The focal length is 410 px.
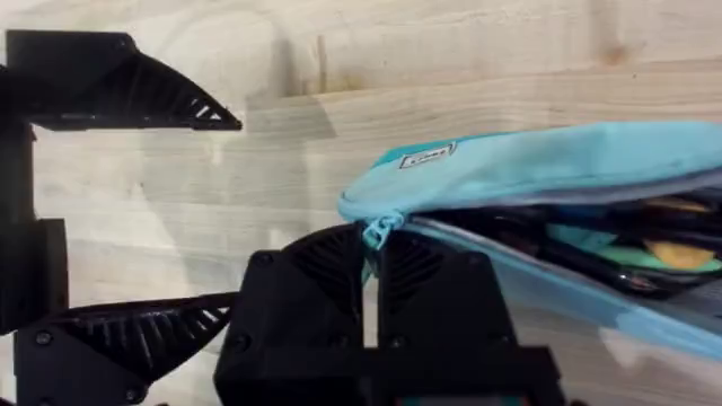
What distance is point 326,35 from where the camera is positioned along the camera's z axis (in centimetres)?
32.4

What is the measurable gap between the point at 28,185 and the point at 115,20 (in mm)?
315

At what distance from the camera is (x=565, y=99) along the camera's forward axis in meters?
0.252

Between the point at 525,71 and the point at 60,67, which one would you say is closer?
the point at 60,67

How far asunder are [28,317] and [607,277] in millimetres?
287

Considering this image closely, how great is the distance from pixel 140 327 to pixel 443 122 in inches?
8.61

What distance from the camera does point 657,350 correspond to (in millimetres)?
234

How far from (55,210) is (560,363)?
1.806 ft

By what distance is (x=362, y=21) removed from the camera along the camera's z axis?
12.22 inches

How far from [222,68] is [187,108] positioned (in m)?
0.173

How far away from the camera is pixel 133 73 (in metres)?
0.206

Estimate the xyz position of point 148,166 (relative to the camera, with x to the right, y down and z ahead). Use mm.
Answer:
(-220, -31, 418)

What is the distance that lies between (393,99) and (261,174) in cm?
13.3

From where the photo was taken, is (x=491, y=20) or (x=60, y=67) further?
(x=491, y=20)

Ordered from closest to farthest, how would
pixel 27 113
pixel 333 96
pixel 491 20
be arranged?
pixel 27 113 < pixel 491 20 < pixel 333 96

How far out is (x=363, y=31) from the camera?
0.310 m

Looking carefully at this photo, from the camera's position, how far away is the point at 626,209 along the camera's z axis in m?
0.208

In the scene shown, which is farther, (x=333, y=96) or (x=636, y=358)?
(x=333, y=96)

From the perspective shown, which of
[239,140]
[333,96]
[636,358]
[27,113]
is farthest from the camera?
[239,140]

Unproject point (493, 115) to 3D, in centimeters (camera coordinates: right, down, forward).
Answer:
(8.4, -5.4, 27.0)

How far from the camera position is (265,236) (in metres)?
0.354

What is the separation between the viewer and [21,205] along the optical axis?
0.638 ft

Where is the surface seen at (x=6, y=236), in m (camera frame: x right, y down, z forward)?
(-0.163, 0.018, 0.187)
